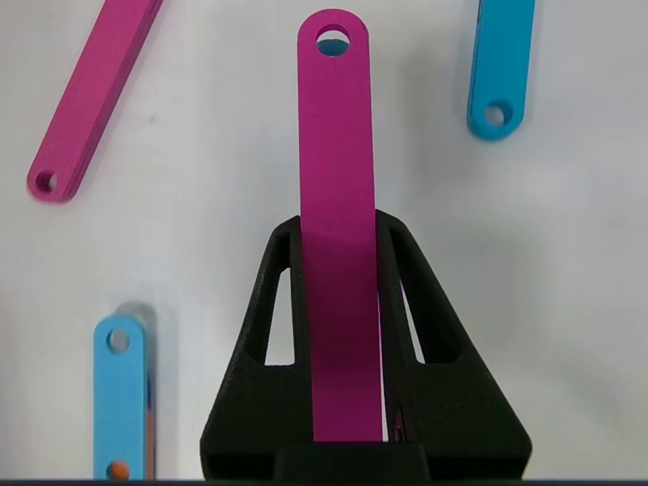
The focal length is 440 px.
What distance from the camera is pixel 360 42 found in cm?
11.9

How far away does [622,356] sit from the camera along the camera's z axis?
16.2 centimetres

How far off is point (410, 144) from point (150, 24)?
0.116m

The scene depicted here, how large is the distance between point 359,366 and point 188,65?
13.6 cm

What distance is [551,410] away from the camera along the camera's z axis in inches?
6.38

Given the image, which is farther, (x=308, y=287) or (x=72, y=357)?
(x=72, y=357)

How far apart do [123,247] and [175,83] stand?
0.070m

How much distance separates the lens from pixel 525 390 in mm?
163

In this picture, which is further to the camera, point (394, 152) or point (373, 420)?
point (394, 152)

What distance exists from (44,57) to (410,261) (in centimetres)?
17.6

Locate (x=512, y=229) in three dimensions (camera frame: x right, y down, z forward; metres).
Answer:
(0.070, -0.005, 0.166)

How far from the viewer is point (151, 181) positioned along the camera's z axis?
0.175 m

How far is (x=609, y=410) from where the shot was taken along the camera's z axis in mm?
161

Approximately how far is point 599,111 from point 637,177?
2.8 cm

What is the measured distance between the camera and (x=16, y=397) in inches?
6.85

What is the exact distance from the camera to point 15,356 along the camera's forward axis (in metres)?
0.175

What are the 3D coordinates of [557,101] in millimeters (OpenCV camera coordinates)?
(87, -53, 168)

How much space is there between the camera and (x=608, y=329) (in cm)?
16.2

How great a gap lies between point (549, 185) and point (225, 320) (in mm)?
133

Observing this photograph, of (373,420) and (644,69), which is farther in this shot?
(644,69)

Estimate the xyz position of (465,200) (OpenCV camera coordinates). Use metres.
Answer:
(0.053, -0.016, 0.168)
